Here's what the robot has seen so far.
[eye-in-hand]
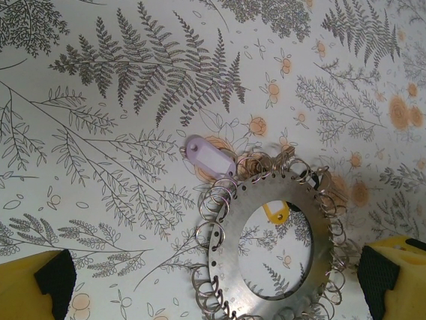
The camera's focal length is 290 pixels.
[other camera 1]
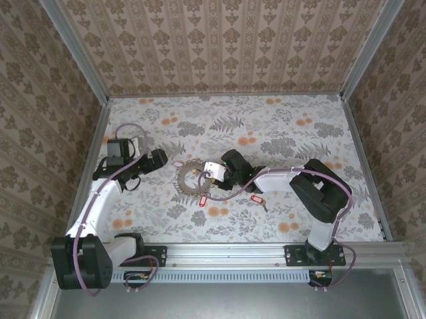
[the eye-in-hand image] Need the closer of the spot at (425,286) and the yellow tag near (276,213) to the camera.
the spot at (425,286)
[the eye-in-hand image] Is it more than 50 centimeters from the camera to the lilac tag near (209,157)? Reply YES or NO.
NO
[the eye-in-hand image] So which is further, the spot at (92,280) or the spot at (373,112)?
the spot at (373,112)
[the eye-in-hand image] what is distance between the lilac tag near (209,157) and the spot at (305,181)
10.8 centimeters
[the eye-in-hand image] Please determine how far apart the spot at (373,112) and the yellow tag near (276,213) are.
20.1 centimeters
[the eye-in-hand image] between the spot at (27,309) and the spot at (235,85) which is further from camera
the spot at (235,85)
